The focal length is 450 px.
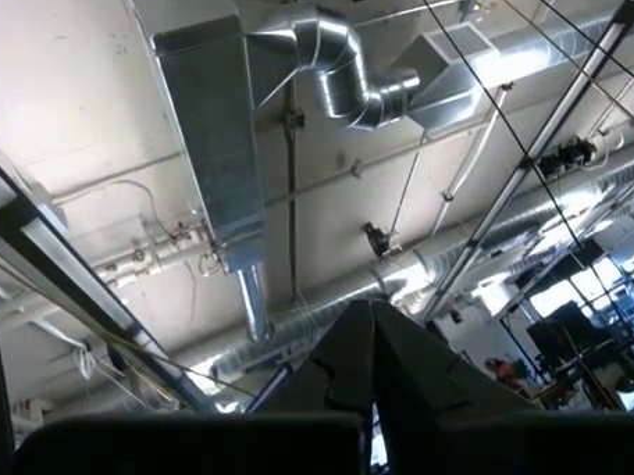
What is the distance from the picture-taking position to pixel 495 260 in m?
3.502

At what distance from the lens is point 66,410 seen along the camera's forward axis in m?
2.832

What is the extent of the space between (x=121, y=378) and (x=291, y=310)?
1.125 metres

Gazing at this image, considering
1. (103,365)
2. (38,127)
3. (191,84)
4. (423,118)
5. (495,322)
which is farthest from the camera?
(495,322)

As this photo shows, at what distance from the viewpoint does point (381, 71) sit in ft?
6.562

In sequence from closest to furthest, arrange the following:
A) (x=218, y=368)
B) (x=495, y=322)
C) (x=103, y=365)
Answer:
(x=103, y=365) < (x=218, y=368) < (x=495, y=322)

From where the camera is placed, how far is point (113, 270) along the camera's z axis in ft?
7.024

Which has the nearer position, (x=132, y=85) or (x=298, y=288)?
(x=132, y=85)

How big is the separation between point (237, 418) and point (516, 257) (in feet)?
12.801

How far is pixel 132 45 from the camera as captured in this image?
1493 mm

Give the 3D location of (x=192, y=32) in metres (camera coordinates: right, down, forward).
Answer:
(-0.338, -0.558, 1.240)

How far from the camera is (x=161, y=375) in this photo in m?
2.289

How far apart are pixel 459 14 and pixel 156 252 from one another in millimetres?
1760

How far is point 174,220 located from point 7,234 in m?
1.131

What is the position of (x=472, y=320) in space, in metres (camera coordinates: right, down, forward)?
(1.302, 0.695, 3.739)

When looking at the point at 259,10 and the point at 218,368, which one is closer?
the point at 259,10

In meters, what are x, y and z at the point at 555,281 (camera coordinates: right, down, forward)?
(2.030, 0.374, 3.762)

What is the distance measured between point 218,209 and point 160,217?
0.437 m

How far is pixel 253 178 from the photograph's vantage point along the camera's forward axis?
69.60 inches

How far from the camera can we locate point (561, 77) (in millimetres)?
2511

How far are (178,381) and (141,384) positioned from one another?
554mm

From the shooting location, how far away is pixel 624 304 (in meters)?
3.592

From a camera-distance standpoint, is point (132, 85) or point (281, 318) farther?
point (281, 318)
